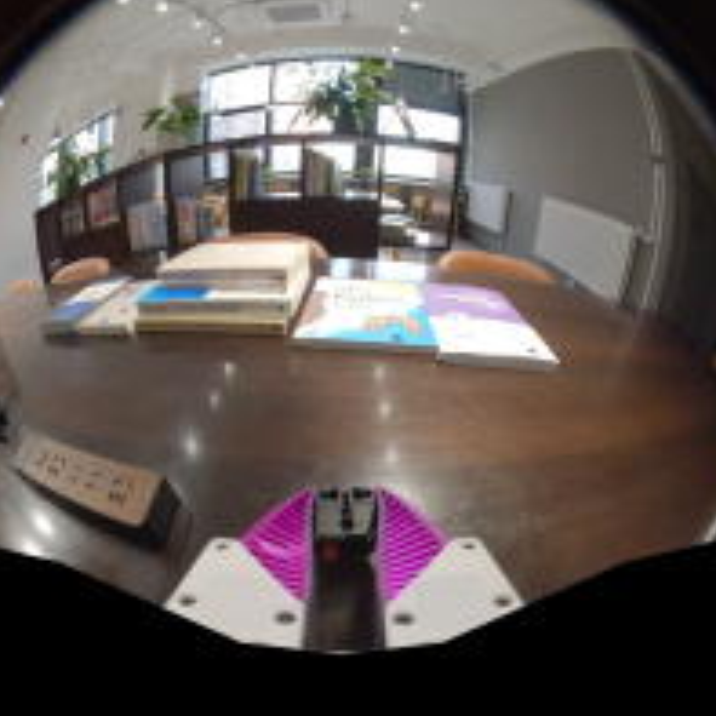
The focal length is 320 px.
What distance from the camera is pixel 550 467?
10.63 inches

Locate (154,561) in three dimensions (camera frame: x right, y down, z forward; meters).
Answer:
(-0.152, 0.154, 0.164)

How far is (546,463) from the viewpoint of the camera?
0.27m

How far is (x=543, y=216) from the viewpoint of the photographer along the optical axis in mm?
2947

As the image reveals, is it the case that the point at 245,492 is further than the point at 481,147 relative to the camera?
No

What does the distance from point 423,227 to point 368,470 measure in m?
4.53

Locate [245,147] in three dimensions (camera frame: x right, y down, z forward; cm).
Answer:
(-63.6, -123.8, 146.5)

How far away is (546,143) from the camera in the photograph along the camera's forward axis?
2.57 metres

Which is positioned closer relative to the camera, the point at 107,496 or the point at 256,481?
the point at 107,496

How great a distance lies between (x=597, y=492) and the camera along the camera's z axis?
23.5 centimetres

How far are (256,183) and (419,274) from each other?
1.26 m

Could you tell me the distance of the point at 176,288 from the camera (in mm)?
457

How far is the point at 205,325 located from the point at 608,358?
731mm

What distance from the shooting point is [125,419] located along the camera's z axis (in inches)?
11.09

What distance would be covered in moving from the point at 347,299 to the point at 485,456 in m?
0.35

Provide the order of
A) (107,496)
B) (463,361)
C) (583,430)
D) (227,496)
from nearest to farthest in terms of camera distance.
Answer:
1. (107,496)
2. (227,496)
3. (583,430)
4. (463,361)

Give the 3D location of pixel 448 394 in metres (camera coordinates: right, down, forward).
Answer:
(0.107, 0.042, 0.363)

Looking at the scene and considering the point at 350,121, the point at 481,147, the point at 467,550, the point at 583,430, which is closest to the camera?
the point at 467,550

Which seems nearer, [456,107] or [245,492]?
[245,492]

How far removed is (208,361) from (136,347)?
0.15m

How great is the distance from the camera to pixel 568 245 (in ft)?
8.36

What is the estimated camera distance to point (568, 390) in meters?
0.38

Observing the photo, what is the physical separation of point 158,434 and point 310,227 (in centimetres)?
144.7
